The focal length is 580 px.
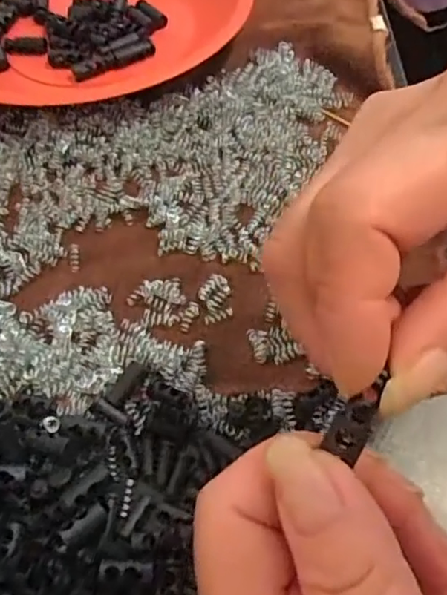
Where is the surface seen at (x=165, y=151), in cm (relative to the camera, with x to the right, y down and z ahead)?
(-3.0, -7.6, 29.8)

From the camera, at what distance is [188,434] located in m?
0.229

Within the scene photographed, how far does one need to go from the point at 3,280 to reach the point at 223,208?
0.107 metres

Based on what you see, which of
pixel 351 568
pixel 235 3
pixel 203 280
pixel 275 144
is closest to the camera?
pixel 351 568

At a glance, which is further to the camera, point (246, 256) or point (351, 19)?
point (351, 19)

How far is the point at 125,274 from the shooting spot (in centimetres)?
26.6

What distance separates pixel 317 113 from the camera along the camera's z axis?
309mm

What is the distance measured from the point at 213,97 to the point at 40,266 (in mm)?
128

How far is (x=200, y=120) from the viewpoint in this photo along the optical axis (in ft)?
1.000

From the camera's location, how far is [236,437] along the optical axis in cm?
23.1

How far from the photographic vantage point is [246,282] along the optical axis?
26.5 centimetres

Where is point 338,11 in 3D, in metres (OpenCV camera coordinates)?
(0.072, -0.180, 0.352)

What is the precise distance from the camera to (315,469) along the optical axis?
0.136 m

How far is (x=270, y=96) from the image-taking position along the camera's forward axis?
0.313 m

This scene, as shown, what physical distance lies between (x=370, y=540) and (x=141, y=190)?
0.205 meters

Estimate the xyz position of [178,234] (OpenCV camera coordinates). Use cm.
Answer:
(-2.1, -3.0, 27.3)

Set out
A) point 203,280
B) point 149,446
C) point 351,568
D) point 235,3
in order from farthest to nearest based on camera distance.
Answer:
point 235,3
point 203,280
point 149,446
point 351,568

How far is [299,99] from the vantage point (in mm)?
312

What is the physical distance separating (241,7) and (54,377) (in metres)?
0.226

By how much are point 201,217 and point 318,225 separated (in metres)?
0.152

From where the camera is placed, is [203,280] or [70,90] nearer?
[203,280]

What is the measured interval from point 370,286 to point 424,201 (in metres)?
0.022

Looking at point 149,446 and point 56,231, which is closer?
point 149,446
